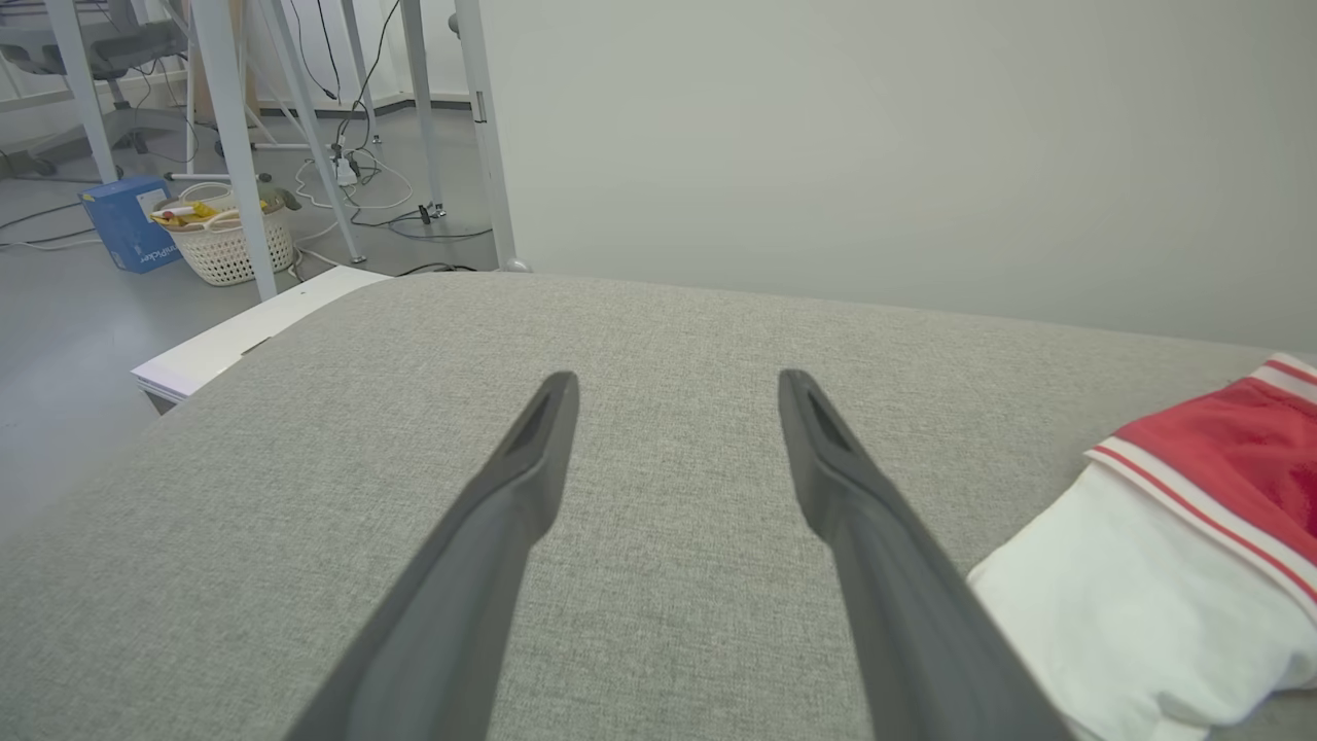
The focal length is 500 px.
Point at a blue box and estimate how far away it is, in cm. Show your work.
Location: (129, 220)
Edges: (119, 179), (149, 271)
Apparent size = sqrt((149 - 119)^2 + (271 - 179)^2) = 97 px
True size ≈ 21.6 cm
Distance = focal length * true size / apparent size = 500 * 21.6 / 97 = 111.3 cm
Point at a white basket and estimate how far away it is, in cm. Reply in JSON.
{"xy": [220, 238], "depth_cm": 106.2}
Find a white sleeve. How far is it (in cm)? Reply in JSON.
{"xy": [1120, 608], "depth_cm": 17.5}
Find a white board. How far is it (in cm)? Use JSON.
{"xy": [247, 329], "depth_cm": 67.6}
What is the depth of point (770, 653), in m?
0.167
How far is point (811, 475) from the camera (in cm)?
8.2
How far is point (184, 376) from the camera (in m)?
0.598
